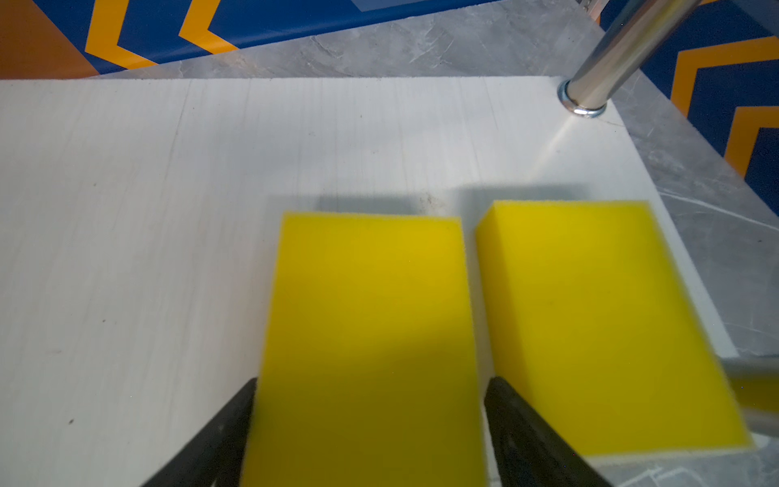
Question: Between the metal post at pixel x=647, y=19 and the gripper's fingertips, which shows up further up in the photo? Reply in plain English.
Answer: In the photo, the metal post at pixel x=647, y=19 appears further up.

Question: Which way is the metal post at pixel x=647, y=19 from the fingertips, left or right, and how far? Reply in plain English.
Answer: Measured sideways from the fingers, the position of the metal post at pixel x=647, y=19 is 0.131 m right.

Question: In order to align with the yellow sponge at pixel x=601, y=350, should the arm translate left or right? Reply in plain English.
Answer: To bring the tool in line with the yellow sponge at pixel x=601, y=350, nudge it right.

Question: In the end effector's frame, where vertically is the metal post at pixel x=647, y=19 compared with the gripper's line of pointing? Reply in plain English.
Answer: Viewed through the wrist-mounted camera, the metal post at pixel x=647, y=19 is displaced vertically from the gripper's boresight by 0.115 m up.

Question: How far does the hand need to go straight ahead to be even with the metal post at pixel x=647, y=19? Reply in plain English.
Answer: In the pointing direction, the distance still to close between the jaws and the metal post at pixel x=647, y=19 is 0.098 m.

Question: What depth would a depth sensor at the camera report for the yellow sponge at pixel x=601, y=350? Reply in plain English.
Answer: In this image, the depth of the yellow sponge at pixel x=601, y=350 is roughly 0.095 m.

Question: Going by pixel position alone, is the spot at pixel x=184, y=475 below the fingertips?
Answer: Yes.

